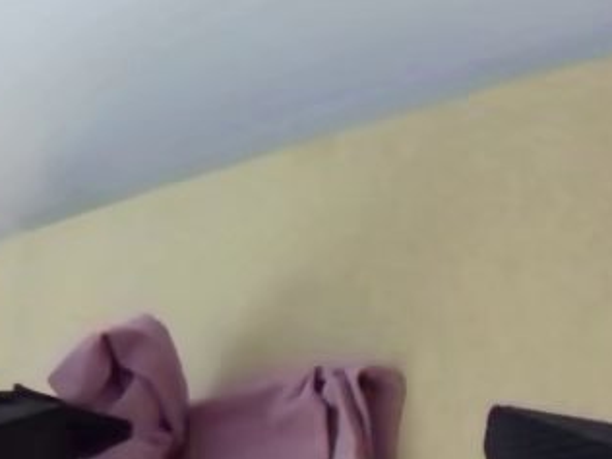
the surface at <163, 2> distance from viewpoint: 22.5 in
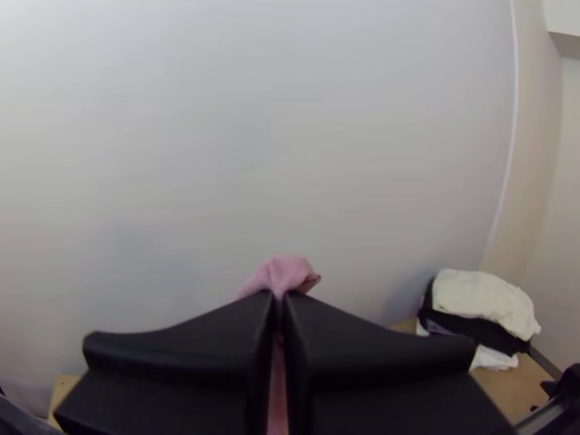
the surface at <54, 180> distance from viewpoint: 13.6 in
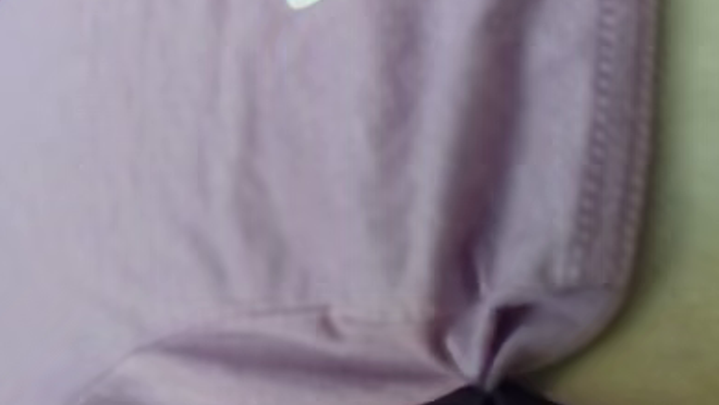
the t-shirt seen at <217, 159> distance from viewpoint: 5.8 in
